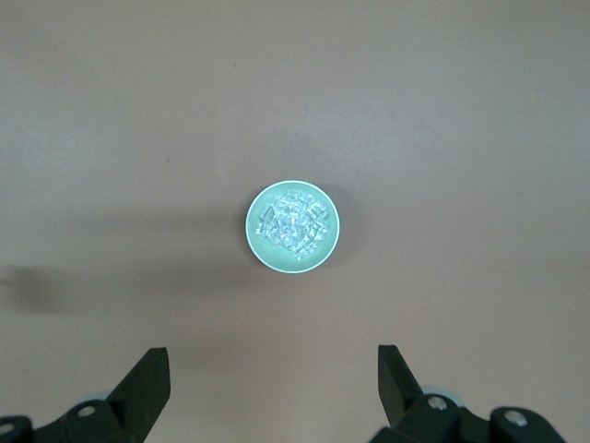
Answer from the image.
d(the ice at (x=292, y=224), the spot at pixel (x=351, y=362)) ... 25.7 cm
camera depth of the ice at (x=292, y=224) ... 53.9 cm
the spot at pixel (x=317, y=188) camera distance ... 50.5 cm
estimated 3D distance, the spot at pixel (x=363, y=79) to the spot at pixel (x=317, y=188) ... 18.4 cm
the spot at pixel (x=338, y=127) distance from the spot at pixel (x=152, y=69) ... 29.3 cm
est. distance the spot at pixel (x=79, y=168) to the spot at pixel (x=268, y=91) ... 31.7 cm
